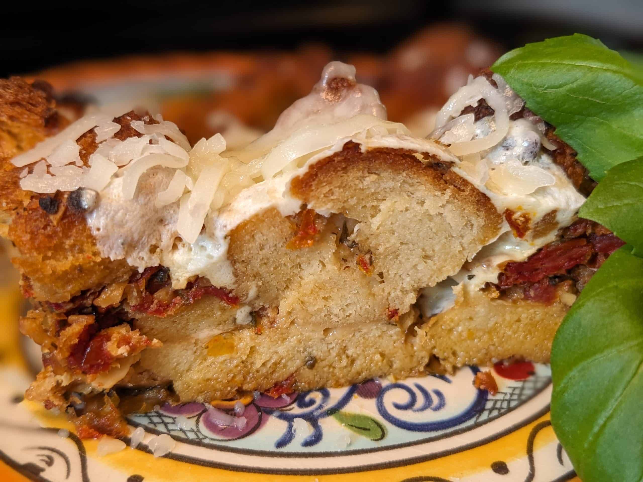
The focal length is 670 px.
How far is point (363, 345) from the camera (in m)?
0.14
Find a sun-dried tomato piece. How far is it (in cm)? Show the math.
Pixel: (183, 299)
Edges: (130, 308), (236, 295)
Apparent size = √((236 − 130)² + (308 − 295)²) = 107 px
Physical size ≈ 2.0 cm
Distance = focal length × physical size ÷ apparent size = 670 × 2.0 ÷ 107 = 12.5 cm
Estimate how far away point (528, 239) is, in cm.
13.1
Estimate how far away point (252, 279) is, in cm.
13.0
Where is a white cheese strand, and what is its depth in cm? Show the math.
Pixel: (60, 139)
Edges: (13, 164), (106, 114)
Apparent size = √((106 − 13)² + (164 − 114)²) = 106 px
Physical size ≈ 2.0 cm
Distance = focal length × physical size ÷ apparent size = 670 × 2.0 ÷ 106 = 12.6 cm
